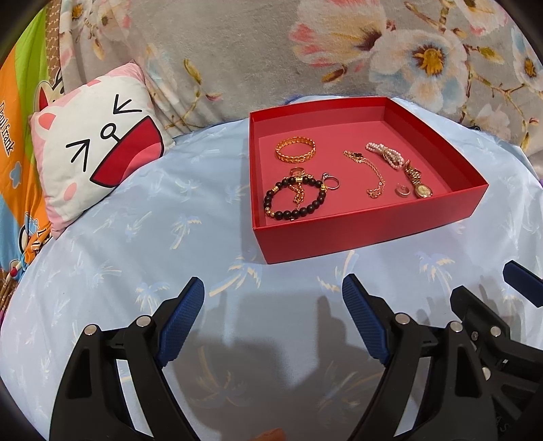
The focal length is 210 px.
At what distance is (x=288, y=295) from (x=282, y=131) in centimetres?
27.1

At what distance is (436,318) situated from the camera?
0.107 meters

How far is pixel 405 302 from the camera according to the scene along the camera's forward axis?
0.409 feet

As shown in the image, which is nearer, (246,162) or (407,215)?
(407,215)

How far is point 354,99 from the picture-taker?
0.943ft

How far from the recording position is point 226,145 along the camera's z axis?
1.153 ft

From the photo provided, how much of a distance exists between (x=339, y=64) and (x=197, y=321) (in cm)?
43.4

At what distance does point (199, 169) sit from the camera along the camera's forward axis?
0.310 m

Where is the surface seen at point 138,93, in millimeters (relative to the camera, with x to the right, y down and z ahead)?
(-324, -307, 359)

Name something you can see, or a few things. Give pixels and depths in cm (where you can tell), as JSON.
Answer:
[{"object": "pearl strand", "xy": [385, 154]}, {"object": "black bead bracelet", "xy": [294, 200]}, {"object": "cat pillow", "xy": [98, 156], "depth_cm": 29.9}, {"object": "thin gold chain", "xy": [380, 183]}, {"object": "silver ring", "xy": [332, 181]}, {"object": "gold watch", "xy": [418, 183], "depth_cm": 20.0}]

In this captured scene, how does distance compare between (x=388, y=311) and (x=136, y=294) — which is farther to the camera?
(x=136, y=294)

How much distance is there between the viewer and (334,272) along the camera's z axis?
0.518 ft

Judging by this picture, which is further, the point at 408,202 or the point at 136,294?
the point at 136,294

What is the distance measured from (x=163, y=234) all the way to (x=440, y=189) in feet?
1.119

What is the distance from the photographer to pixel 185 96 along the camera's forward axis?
0.403 m

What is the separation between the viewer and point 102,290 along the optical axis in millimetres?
166

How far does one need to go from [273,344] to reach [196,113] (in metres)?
0.501

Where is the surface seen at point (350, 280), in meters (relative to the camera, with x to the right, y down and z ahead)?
(0.041, 0.031, 0.100)
